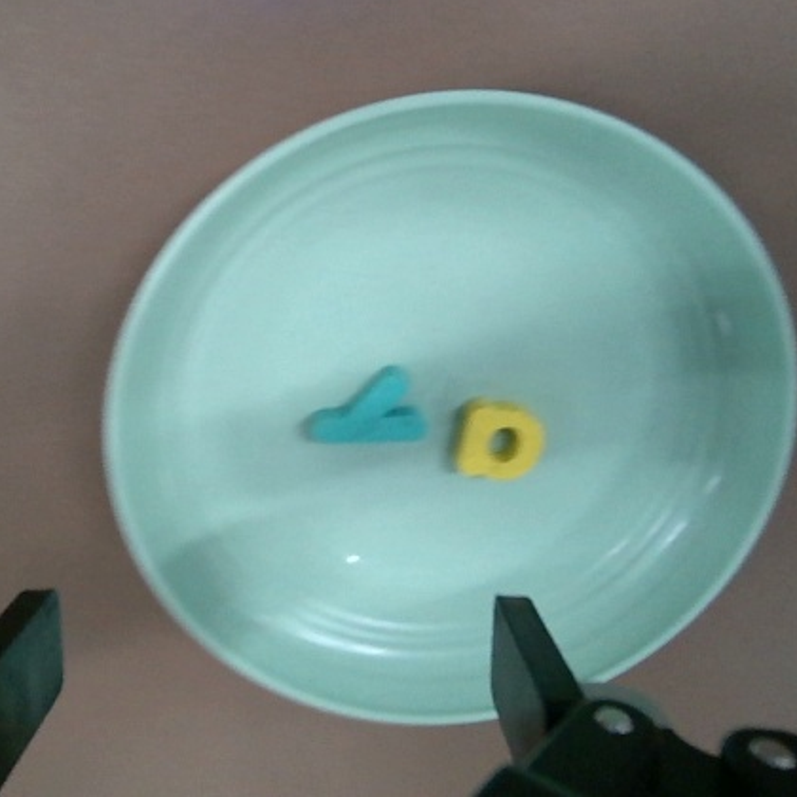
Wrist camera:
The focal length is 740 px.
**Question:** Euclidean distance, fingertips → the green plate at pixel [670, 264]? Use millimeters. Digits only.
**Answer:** 145

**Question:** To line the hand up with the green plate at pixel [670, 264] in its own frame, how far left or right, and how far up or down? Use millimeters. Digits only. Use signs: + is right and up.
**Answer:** (109, 77)

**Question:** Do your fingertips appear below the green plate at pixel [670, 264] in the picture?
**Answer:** yes

